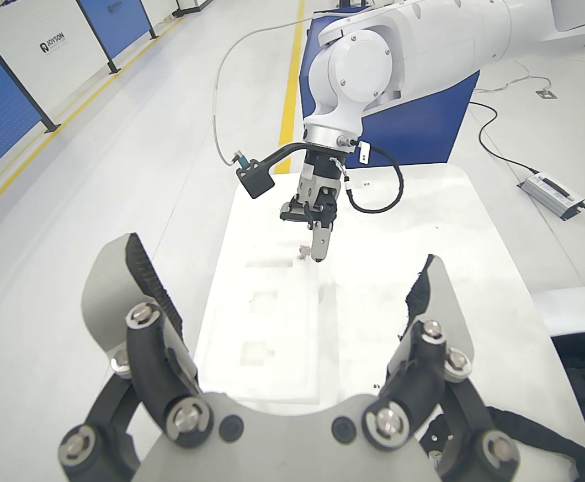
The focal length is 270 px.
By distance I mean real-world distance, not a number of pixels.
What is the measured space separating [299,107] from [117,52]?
327.5 cm

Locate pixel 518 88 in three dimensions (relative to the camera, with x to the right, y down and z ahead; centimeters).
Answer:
(180.7, -122.0, 200.1)

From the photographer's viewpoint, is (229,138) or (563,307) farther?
(229,138)

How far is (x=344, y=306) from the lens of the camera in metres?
0.485

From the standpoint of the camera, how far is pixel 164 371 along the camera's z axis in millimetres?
70

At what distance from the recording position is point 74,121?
8.874ft

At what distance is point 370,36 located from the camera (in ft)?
0.944

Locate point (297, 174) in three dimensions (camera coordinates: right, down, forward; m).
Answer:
(0.015, -0.185, 0.739)

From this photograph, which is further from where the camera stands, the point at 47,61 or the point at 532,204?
the point at 47,61

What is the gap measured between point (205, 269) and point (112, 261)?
1257mm

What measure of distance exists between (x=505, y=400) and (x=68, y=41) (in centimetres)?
451.3

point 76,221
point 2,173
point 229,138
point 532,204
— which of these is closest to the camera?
point 532,204

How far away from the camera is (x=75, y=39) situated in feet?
9.369

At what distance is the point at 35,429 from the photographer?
0.895 metres

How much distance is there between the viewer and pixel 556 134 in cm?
162.4

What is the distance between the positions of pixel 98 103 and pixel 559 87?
4.485 metres

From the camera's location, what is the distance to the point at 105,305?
0.272 ft

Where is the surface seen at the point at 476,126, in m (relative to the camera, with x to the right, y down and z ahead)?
(1.274, -0.796, 1.784)

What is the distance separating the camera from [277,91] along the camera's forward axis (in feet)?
7.944

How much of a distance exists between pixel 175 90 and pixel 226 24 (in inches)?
90.26

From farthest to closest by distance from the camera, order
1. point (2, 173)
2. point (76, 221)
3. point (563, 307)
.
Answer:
point (2, 173) > point (76, 221) > point (563, 307)

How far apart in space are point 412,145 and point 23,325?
186.5cm

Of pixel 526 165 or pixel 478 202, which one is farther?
pixel 526 165
